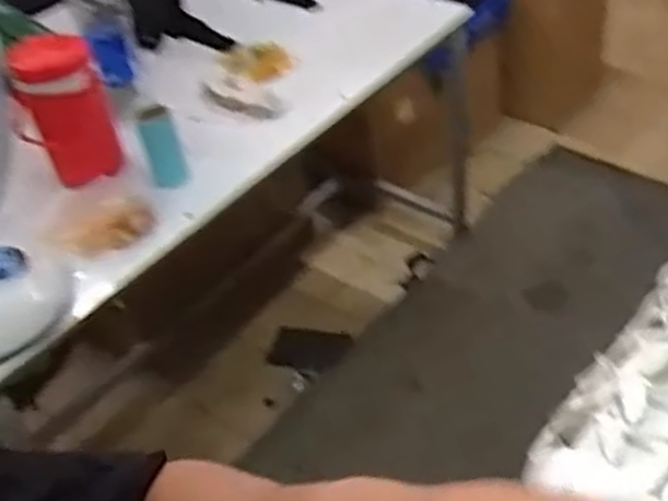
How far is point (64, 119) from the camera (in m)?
1.406
